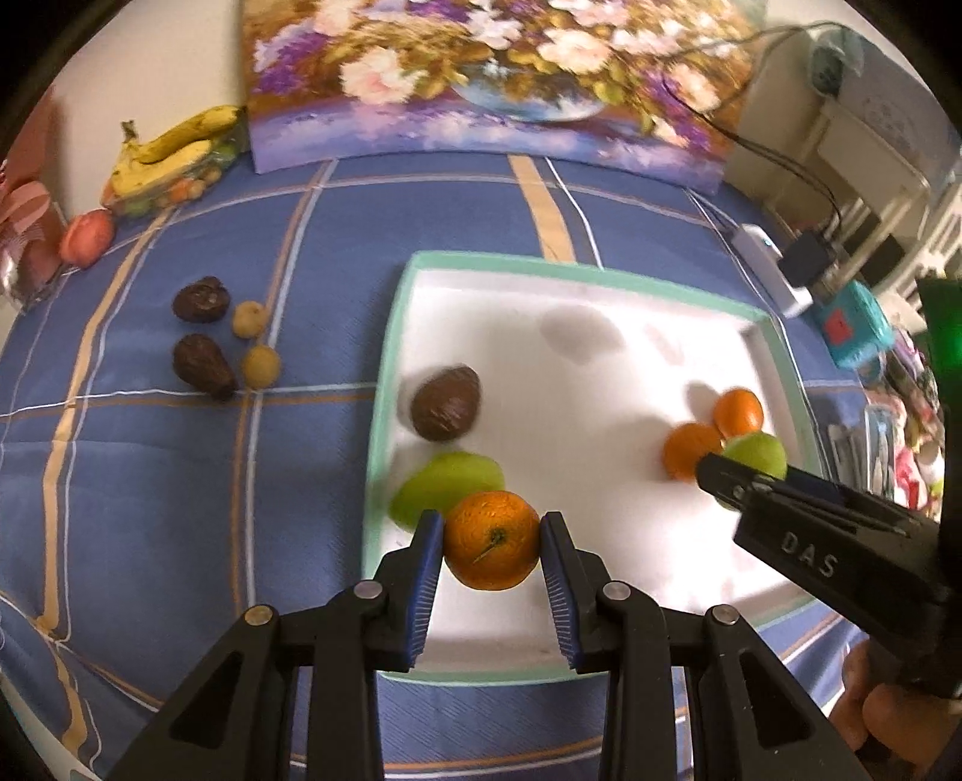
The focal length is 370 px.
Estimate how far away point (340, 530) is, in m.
0.179
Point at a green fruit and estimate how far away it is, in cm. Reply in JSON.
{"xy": [456, 476], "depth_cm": 16.4}
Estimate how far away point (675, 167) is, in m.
0.340
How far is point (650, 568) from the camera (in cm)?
18.8
